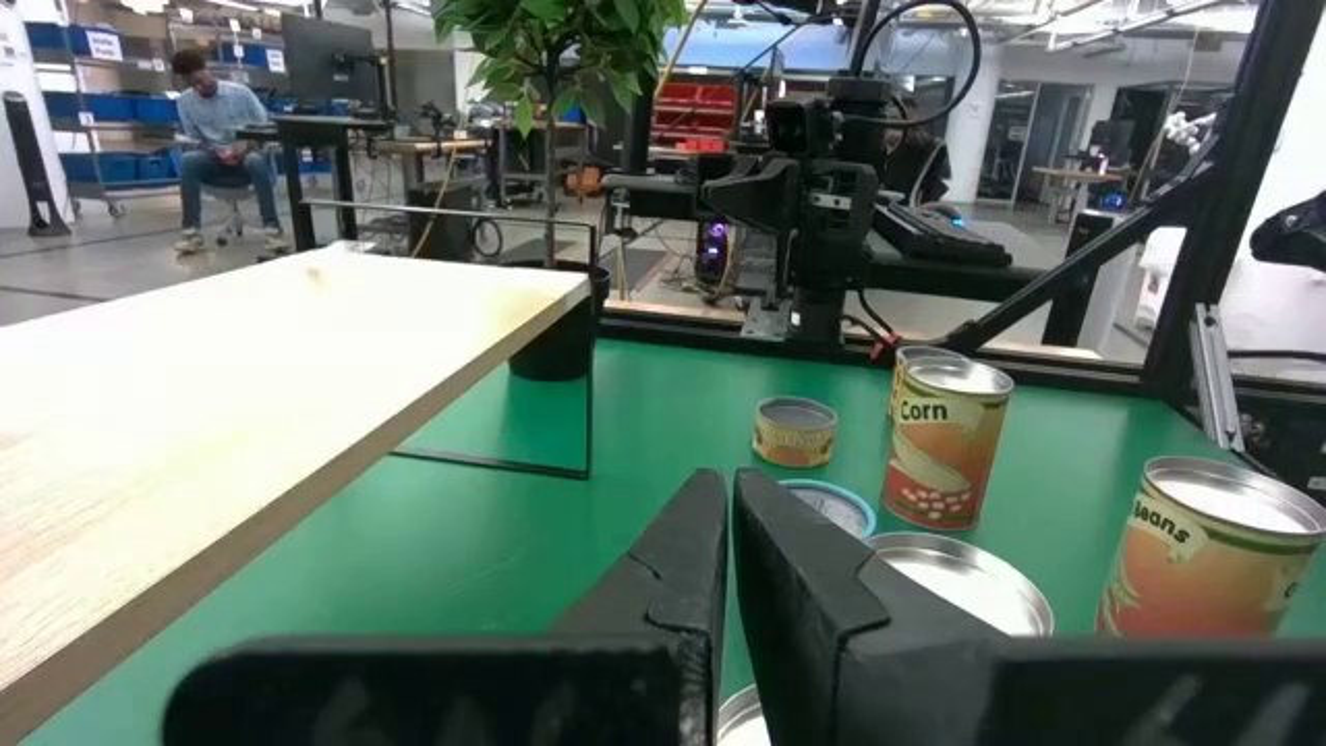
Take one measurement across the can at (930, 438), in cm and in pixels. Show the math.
Actual span ≈ 6.5 cm
Edge pixels: (891, 429), (994, 455)
Span in the image = √((994 - 891)² + (455 - 429)²) = 106 px
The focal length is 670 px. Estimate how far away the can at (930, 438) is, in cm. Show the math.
Distance = focal length × actual span / span in the image = 670 × 6.5 / 106 = 41.1 cm
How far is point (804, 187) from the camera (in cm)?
57.2
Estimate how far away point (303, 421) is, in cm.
21.8
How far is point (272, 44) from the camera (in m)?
4.296
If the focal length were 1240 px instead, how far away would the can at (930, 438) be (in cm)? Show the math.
Distance = focal length × actual span / span in the image = 1240 × 6.5 / 106 = 76.0 cm
